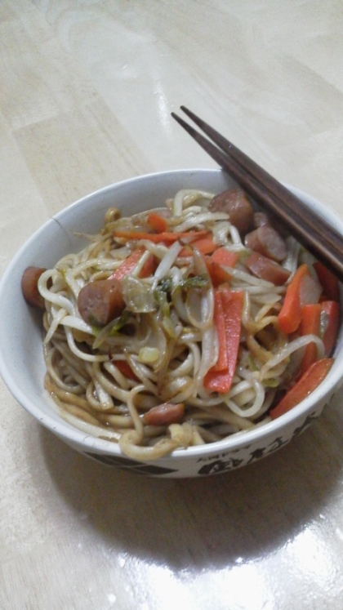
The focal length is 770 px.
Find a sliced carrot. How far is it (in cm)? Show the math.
Location: (231, 340)
Endpoints: (220, 393), (235, 291)
Size in the image = √((235 - 220)² + (393 - 291)²) = 103 px
Actual size ≈ 4.5 cm
Distance = focal length × actual size / size in the image = 770 × 4.5 / 103 = 33.6 cm
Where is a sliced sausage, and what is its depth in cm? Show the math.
Location: (100, 301)
Endpoints: (83, 318), (120, 282)
Size in the image = √((120 - 83)² + (318 - 282)²) = 52 px
Actual size ≈ 2.3 cm
Distance = focal length × actual size / size in the image = 770 × 2.3 / 52 = 34.1 cm
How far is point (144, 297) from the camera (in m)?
0.334
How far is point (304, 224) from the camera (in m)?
0.349
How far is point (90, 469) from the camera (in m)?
0.350
